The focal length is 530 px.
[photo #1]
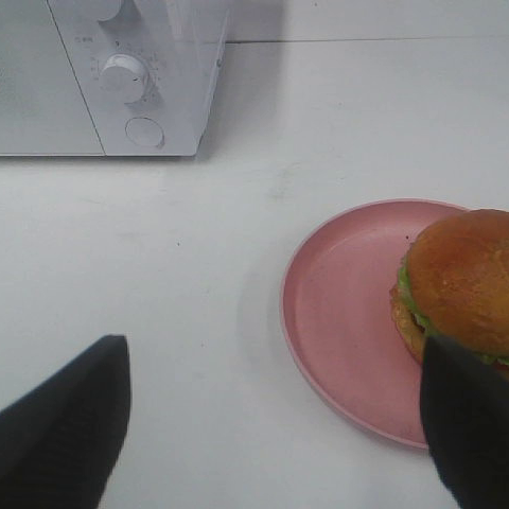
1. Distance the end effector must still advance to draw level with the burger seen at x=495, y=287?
~6.8 inches.
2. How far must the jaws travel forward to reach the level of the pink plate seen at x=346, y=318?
~10.0 inches.
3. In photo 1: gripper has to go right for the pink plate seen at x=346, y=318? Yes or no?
Yes.
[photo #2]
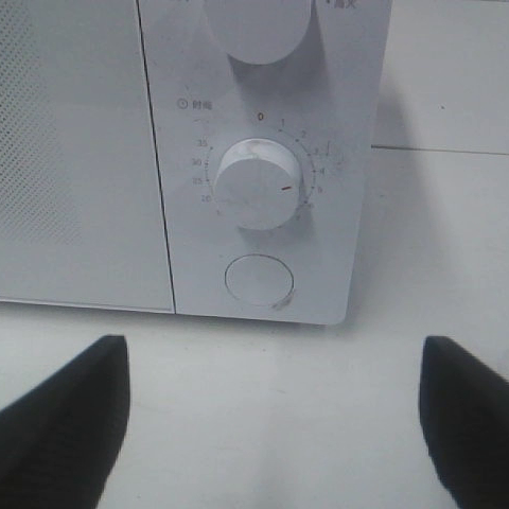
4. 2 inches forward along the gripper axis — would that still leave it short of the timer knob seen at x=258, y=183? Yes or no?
Yes.
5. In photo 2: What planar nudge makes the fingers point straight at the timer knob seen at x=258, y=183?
0.2 inches to the left, 0.5 inches up.
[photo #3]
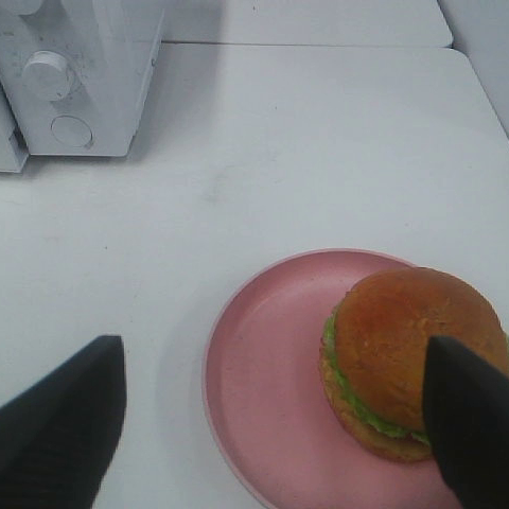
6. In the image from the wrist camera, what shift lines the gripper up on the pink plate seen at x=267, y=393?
0.1 inches to the left, 6.4 inches down.
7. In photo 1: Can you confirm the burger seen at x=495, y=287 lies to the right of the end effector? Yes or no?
Yes.
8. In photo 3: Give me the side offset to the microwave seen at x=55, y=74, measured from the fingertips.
6.8 inches to the left.
